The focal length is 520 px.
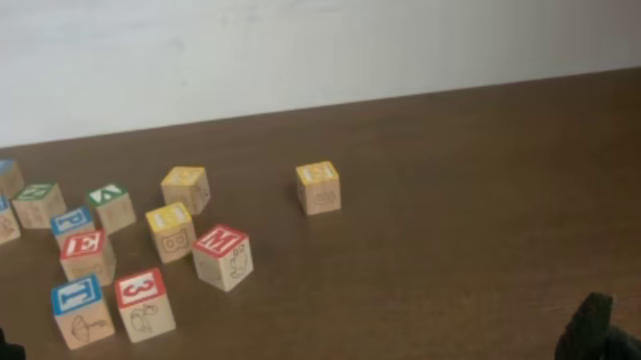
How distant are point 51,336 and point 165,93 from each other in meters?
0.337

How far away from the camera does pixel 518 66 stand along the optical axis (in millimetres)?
635

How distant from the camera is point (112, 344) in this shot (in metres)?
0.321

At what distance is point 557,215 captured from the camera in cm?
41.3

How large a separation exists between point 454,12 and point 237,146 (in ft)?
0.931

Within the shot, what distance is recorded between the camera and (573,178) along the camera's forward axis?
45.6 cm

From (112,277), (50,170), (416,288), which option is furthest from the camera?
(50,170)

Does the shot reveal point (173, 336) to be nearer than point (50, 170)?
Yes

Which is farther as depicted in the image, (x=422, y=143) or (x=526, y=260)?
(x=422, y=143)

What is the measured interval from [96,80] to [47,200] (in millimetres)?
195

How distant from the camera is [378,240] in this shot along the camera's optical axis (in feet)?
1.305

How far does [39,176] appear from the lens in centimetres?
52.5

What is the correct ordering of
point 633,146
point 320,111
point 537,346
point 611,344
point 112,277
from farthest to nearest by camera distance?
1. point 320,111
2. point 633,146
3. point 112,277
4. point 537,346
5. point 611,344

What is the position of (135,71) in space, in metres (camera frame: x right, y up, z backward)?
(-0.214, 0.125, -0.576)

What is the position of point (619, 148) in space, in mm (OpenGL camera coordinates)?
(265, 29, -492)

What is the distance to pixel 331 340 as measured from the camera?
0.318 metres

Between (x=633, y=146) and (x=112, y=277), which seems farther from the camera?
(x=633, y=146)

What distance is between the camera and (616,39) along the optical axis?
2.069 feet

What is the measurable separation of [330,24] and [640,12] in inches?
13.78

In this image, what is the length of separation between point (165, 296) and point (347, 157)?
24.9 centimetres

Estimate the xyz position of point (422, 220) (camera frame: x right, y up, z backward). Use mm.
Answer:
(79, -31, -419)

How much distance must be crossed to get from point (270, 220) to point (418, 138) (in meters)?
0.189

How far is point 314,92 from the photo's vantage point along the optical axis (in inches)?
24.42
